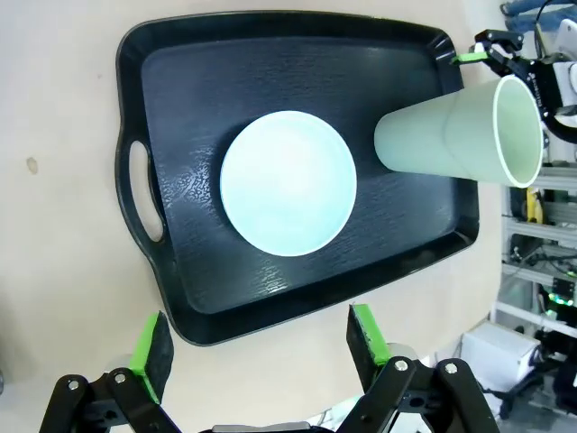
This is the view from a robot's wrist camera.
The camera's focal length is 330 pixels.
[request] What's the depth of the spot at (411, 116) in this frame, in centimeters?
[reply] 27.7 centimeters
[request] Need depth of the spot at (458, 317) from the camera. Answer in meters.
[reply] 0.440 meters
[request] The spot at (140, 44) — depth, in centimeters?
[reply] 23.1 centimeters
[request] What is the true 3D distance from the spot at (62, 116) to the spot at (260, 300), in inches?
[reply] 9.9 inches
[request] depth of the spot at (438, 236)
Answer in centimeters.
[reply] 39.0 centimeters
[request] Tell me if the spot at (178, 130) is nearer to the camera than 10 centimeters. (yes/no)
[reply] no
